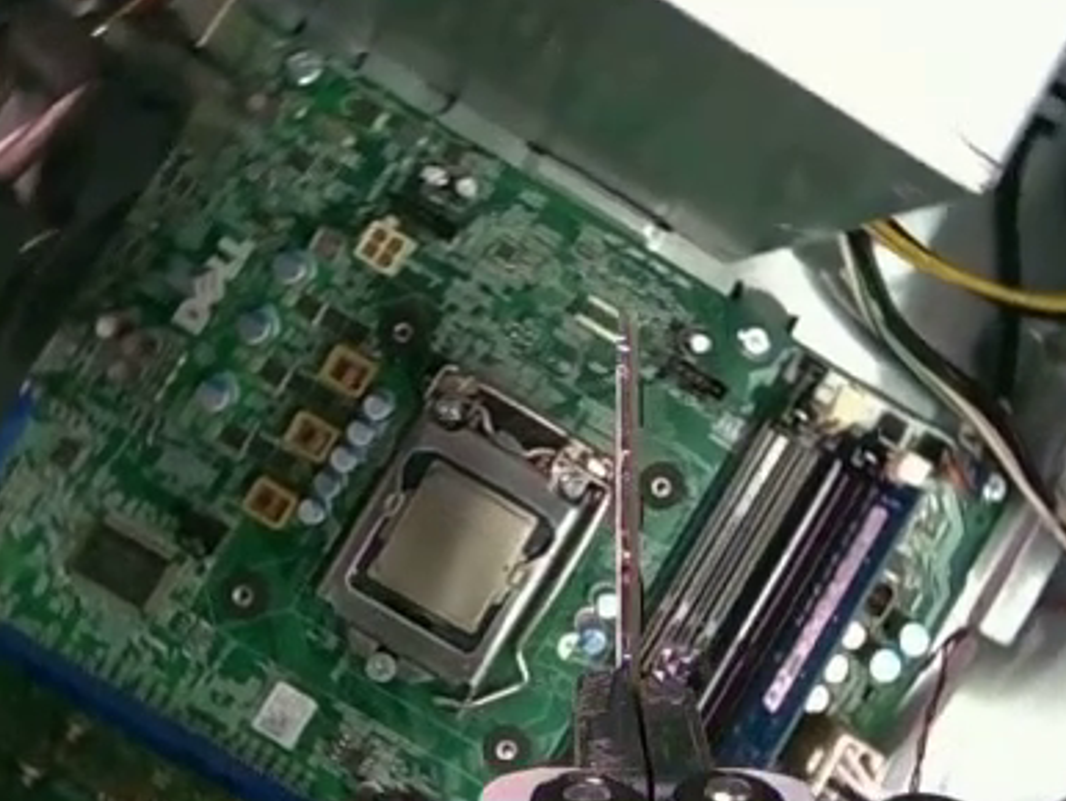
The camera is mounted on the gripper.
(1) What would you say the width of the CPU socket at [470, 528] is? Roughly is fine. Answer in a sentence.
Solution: Edge to edge, the CPU socket at [470, 528] spans 0.05 m.
